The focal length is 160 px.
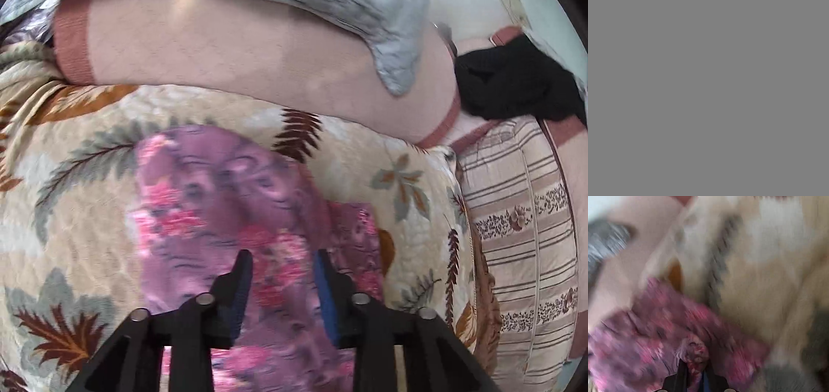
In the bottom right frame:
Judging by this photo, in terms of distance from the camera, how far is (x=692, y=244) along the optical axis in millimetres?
261

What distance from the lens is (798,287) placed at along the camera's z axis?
0.331 ft

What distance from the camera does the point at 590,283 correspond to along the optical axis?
369 mm

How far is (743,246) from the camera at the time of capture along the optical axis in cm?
16.7

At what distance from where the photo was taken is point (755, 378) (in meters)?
0.096

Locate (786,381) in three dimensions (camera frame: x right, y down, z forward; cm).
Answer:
(5.1, 5.1, 7.9)

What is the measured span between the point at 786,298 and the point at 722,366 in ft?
0.233

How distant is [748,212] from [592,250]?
389 mm

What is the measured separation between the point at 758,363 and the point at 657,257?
0.349 meters

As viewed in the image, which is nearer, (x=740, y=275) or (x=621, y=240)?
(x=740, y=275)

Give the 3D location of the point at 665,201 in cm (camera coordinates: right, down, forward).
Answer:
(-12.2, -29.9, 42.3)

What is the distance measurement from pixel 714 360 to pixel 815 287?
0.315 feet

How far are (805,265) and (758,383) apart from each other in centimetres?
9.5

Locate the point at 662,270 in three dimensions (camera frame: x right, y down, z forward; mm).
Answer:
(-92, -49, 307)

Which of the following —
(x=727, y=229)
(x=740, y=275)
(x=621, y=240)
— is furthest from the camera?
(x=621, y=240)

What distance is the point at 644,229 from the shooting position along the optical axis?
0.418 m

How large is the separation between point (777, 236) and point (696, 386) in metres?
0.153

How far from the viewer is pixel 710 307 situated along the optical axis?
0.525ft

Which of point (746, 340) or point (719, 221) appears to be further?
point (719, 221)

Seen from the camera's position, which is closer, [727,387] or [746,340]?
[727,387]

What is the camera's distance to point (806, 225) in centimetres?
12.0

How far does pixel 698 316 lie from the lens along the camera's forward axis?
0.494 feet

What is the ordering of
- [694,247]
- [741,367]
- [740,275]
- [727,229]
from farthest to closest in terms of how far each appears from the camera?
[694,247], [727,229], [740,275], [741,367]
